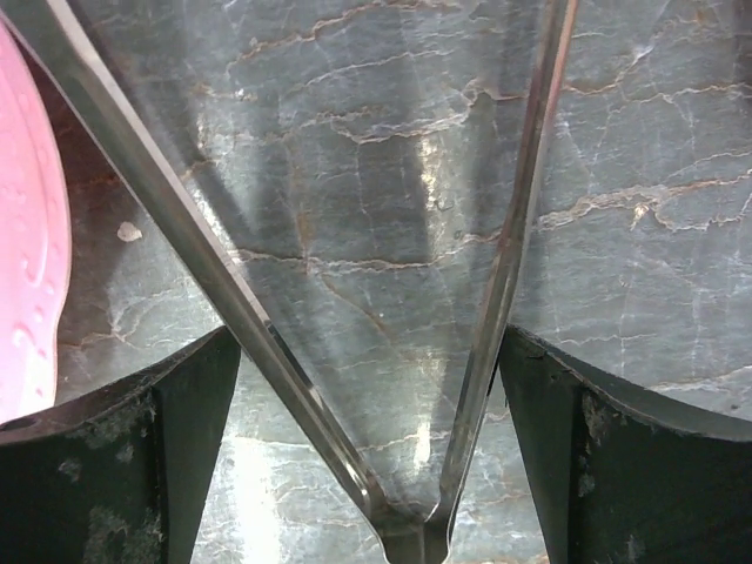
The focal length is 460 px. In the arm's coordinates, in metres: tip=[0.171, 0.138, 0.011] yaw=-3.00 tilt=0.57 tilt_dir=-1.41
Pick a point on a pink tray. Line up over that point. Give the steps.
Pink tray: pixel (35, 222)
Where the gripper would land: (367, 331)
Offset right in the picture ≈ -0.090 m
Offset up in the picture ≈ 0.040 m
Picture right, in the arm's axes = (cos(yaw), sin(yaw)) = (cos(-3.00), sin(-3.00)) = (-0.990, -0.141)
Picture up, in the arm's axes = (-sin(yaw), cos(yaw)) = (0.141, -0.990)
Move = offset right × picture right + offset up × picture up = -0.090 × (-0.990, -0.141) + 0.040 × (0.141, -0.990) = (0.095, -0.027) m
New position = tip + move = (0.171, 0.138) + (0.095, -0.027) = (0.266, 0.111) m
Distance to move = √(0.095² + (-0.027)²) = 0.099 m
Lined up already (within 0.02 m)? 0.099 ≥ 0.02, so no
